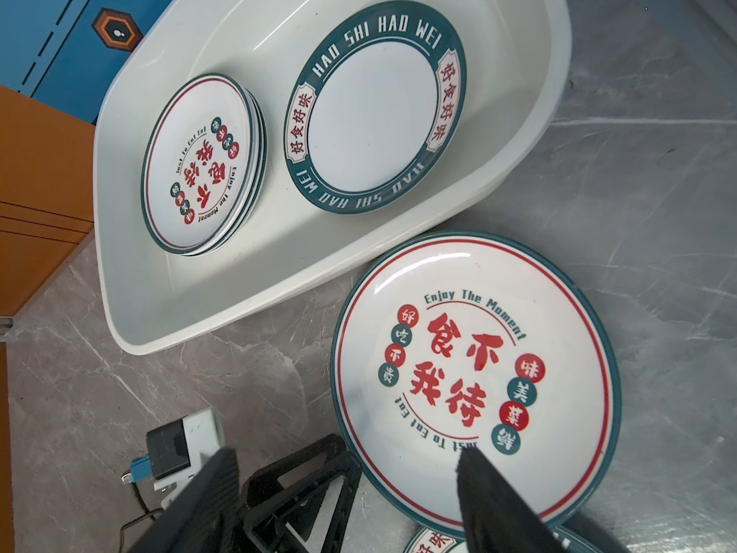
How far does the spot at pixel (624,436) sit from the spot at pixel (123,253) in millimeters? Number only.
=> 497
Which one is less deep in the scene, the spot at pixel (592,397) or the spot at pixel (229,57)?
=> spot at pixel (592,397)
Which lies at a shorter distance from the camera: the spot at pixel (146,544) or the spot at pixel (624,436)?
=> spot at pixel (146,544)
Kindly provide the distance between the spot at pixel (592,397) and the spot at pixel (229,57). Report lengths in millimeters. Number only.
=> 475
From the viewpoint of this shot, is the spot at pixel (123,253) under 240 mm away? Yes or no?
=> No.
What depth would a depth sensor at the camera report for the spot at pixel (221,525) in millimeters? Number only.
=> 82
How far does the spot at pixel (141,199) lie from the point of view of this shot in millimeters? Number only.
=> 416
